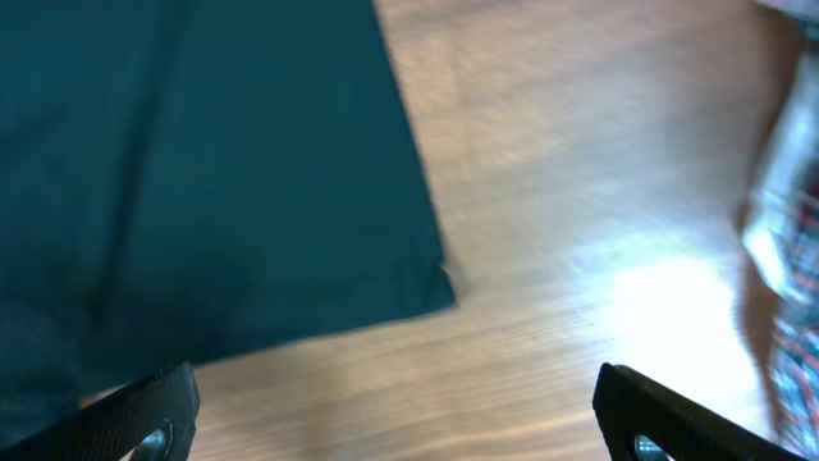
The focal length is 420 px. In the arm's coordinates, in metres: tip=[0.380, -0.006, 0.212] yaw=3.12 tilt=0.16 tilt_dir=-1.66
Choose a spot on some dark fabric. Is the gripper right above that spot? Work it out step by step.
Dark fabric: at (220, 232)
Going straight down, the gripper lands at: (404, 197)
Gap right in the picture ≈ -0.143 m
Gap up in the picture ≈ -0.029 m
Picture right, in the arm's axes = (cos(yaw), sin(yaw)) = (cos(3.12), sin(3.12)) = (-1.000, 0.022)
Picture up, in the arm's axes = (-sin(yaw), cos(yaw)) = (-0.022, -1.000)
Move = gap right × picture right + gap up × picture up = -0.143 × (-1.000, 0.022) + (-0.029) × (-0.022, -1.000) = (0.144, 0.026) m
Target = tip + move = (0.380, -0.006) + (0.144, 0.026) = (0.524, 0.020) m
Length of the move = √(0.144² + 0.026²) = 0.146 m
Lined up (within 0.02 m)? 0.146 ≥ 0.02, so no
